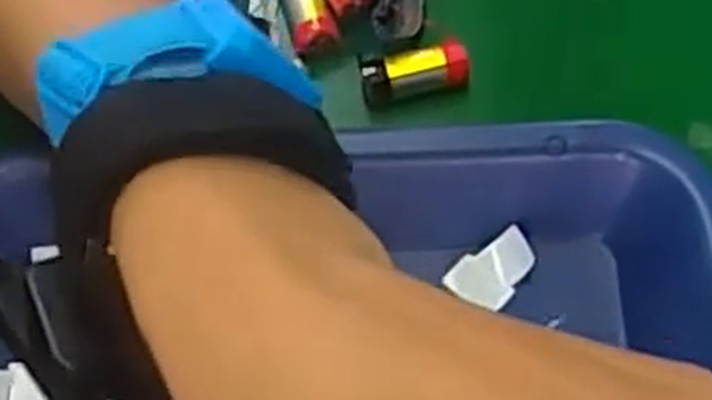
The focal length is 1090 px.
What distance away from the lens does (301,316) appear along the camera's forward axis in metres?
0.180

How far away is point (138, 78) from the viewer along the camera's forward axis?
0.225 metres

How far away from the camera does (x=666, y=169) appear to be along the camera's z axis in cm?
34.4

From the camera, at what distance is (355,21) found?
38.3 centimetres

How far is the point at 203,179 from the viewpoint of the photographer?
20.7 centimetres

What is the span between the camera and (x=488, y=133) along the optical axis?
13.56 inches

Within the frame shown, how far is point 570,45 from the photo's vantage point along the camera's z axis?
508mm

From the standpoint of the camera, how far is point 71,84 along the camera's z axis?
225 mm

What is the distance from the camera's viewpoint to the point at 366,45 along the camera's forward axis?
386mm
